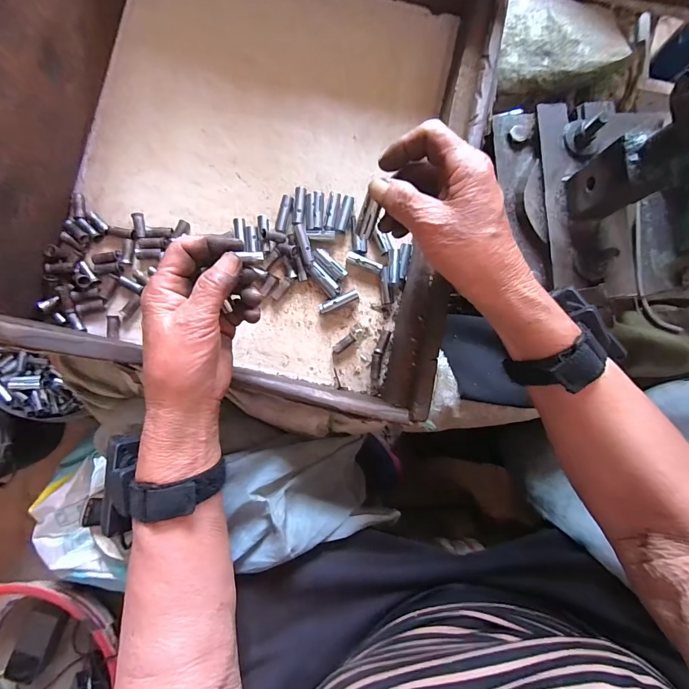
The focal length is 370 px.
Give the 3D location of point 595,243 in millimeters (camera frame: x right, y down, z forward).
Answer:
(252, -102, 369)

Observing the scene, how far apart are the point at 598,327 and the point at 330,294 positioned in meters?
0.227

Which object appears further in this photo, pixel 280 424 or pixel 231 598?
pixel 280 424

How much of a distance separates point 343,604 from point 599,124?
1.707 feet

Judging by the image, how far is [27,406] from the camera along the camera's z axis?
560 mm

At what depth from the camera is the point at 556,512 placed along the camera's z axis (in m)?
0.400

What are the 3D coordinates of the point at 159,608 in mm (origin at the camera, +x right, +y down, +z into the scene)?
(-124, 177, 246)

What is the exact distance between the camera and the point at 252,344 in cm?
37.5

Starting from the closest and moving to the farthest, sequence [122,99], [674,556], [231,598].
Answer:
[674,556] → [231,598] → [122,99]

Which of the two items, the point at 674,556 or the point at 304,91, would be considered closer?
the point at 674,556

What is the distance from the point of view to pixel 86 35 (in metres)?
0.344

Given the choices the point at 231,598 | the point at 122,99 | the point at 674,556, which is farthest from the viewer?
the point at 122,99

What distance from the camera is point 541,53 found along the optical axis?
38.1 cm

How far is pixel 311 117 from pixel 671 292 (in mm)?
424

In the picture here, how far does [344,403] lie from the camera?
1.018 ft

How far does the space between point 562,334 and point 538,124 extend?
0.262 metres

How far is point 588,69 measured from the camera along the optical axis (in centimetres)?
37.8

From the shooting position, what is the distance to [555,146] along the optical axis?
0.373 meters

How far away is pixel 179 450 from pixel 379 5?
1.576ft

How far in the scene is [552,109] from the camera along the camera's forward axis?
378 mm

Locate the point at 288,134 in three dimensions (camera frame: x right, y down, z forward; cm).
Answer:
(-5.9, -22.0, 38.4)

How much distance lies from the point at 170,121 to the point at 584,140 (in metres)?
0.421

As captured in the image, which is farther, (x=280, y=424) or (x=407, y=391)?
(x=280, y=424)
